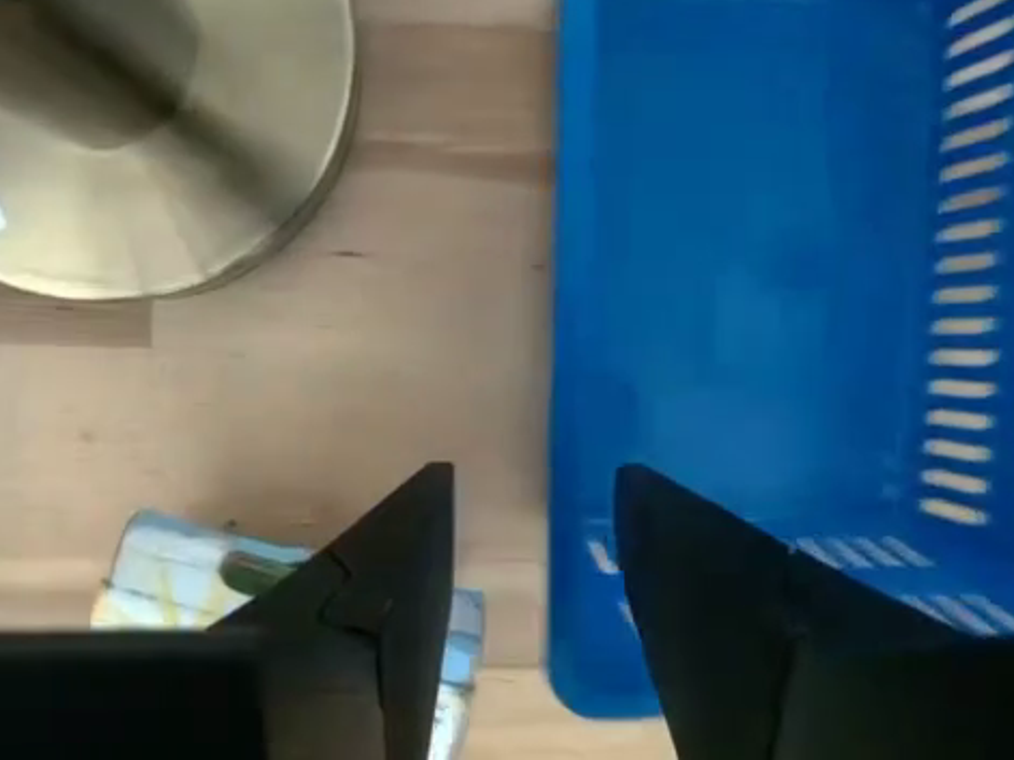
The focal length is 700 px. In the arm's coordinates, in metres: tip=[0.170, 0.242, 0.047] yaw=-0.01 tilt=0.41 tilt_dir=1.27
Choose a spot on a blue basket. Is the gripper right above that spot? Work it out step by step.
Blue basket: at (853, 233)
Spot straight below the gripper: (539, 500)
Gap right in the image ≈ 0.086 m
Gap up in the image ≈ 0.057 m
Image right, in the arm's axes = (cos(yaw), sin(yaw)) = (cos(-0.01), sin(-0.01)) = (1.000, -0.010)
Image up, in the arm's axes = (-sin(yaw), cos(yaw)) = (0.010, 1.000)
Move = gap right × image right + gap up × image up = 0.086 × (1.000, -0.010) + 0.057 × (0.010, 1.000) = (0.087, 0.056) m
New position = tip + move = (0.170, 0.242) + (0.087, 0.056) = (0.257, 0.298) m
Length of the move = √(0.087² + 0.056²) = 0.103 m
Lined up (within 0.02 m)? 0.103 ≥ 0.02, so no
